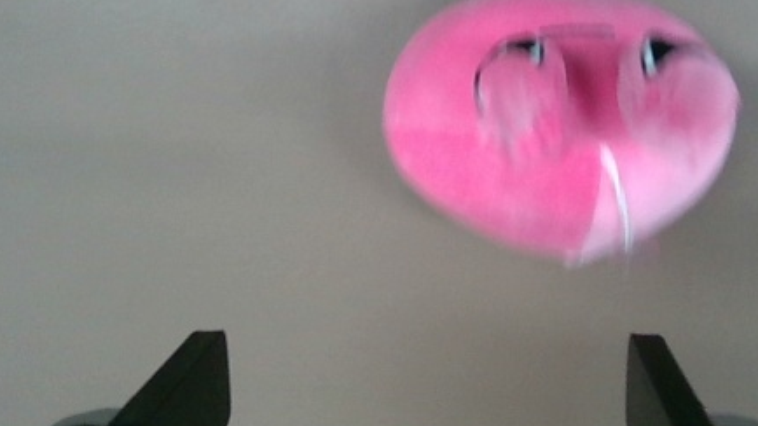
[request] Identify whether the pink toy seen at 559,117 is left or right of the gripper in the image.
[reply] right
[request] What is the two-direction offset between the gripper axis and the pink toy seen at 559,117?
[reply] 46 millimetres to the right, 53 millimetres up
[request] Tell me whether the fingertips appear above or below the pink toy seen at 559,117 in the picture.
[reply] below
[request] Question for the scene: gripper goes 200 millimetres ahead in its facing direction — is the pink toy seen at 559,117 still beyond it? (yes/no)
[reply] no
